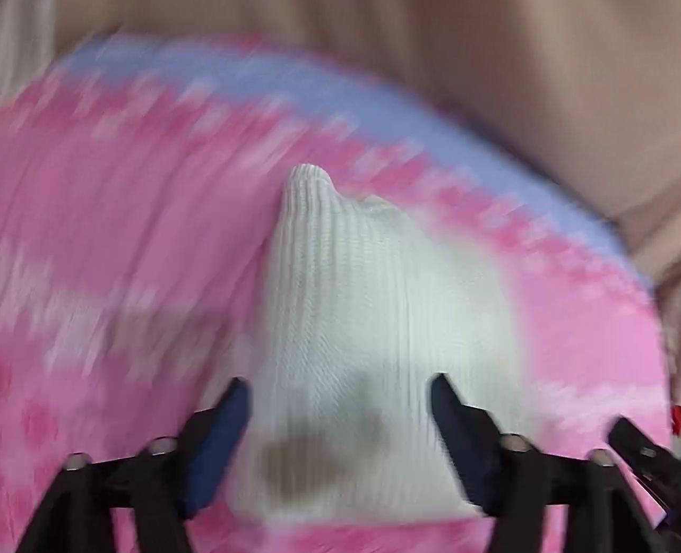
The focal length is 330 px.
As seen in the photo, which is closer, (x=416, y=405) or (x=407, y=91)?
(x=416, y=405)

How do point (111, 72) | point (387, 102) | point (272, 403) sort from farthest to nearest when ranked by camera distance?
point (387, 102) → point (111, 72) → point (272, 403)

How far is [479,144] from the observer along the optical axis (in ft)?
1.921

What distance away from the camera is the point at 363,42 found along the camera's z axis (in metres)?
0.473

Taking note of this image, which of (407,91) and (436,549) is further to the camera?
(407,91)

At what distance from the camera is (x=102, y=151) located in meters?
0.269

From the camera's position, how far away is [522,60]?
1.294 ft

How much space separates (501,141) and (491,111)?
0.234ft

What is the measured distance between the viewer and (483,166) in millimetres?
543

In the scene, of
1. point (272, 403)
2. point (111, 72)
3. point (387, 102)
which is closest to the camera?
point (272, 403)

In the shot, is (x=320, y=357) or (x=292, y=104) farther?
(x=292, y=104)

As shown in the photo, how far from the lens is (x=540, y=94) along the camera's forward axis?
0.435 metres

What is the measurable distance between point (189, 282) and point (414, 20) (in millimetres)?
516

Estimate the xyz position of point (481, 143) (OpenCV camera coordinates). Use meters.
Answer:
(0.285, -0.274, 0.583)

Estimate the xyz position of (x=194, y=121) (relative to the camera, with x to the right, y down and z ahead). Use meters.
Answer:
(-0.176, -0.191, 0.339)

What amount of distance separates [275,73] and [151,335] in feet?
1.554

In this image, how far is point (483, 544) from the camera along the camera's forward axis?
197 millimetres

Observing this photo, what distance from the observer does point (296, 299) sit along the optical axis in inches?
7.86

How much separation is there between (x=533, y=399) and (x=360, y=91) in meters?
0.559

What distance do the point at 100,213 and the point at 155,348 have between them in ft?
0.470

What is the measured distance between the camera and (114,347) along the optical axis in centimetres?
18.7

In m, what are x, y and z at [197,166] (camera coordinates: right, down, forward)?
(-0.146, -0.115, 0.301)

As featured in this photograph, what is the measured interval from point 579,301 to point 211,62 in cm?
74.8
